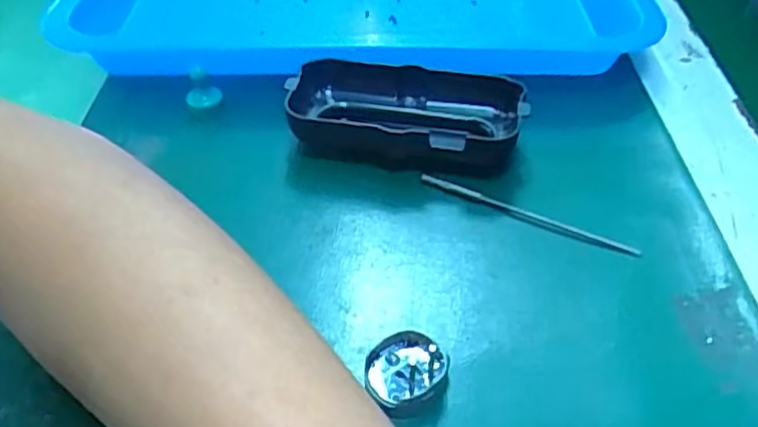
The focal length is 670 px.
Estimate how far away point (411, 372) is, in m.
0.224
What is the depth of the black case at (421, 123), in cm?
32.4
